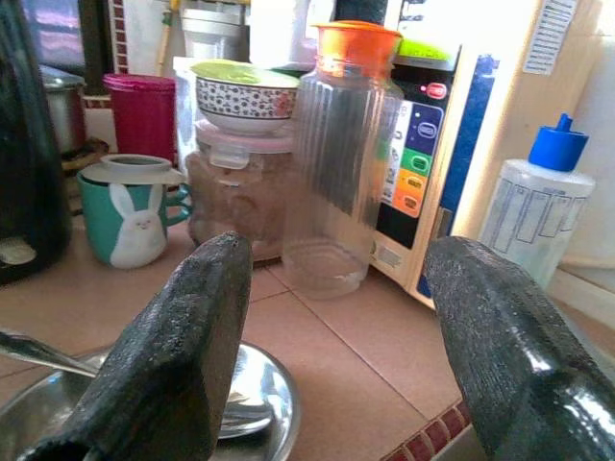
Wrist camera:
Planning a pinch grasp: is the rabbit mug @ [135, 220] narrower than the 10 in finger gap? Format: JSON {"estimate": true}
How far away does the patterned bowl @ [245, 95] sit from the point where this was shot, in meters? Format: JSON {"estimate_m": 0.353}
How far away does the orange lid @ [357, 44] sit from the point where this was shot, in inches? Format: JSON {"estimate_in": 11.9}
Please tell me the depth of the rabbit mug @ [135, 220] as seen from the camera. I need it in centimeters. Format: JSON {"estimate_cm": 36.9}
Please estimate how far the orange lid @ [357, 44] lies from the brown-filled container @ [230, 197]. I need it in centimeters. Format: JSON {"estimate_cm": 17.8}
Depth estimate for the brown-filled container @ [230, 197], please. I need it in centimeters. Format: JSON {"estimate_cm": 37.5}
